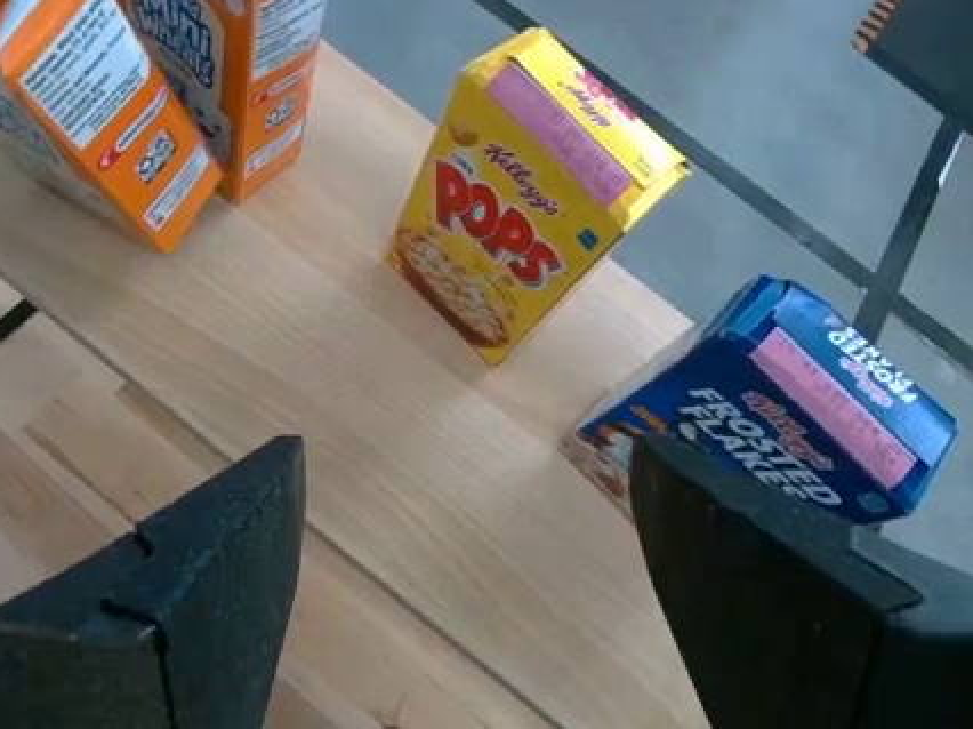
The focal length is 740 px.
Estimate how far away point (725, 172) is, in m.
1.87
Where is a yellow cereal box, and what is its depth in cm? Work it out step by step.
Pixel: (547, 172)
Endpoints: (444, 119), (591, 266)
Size in the image = √((591 − 444)² + (266 − 119)²) = 208 px
Real size ≈ 7.1 cm
Distance = focal length × real size / size in the image = 740 × 7.1 / 208 = 25.3 cm
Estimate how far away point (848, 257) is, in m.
1.86
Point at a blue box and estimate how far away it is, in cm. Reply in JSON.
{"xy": [770, 385], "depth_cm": 21.7}
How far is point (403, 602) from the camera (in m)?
0.29
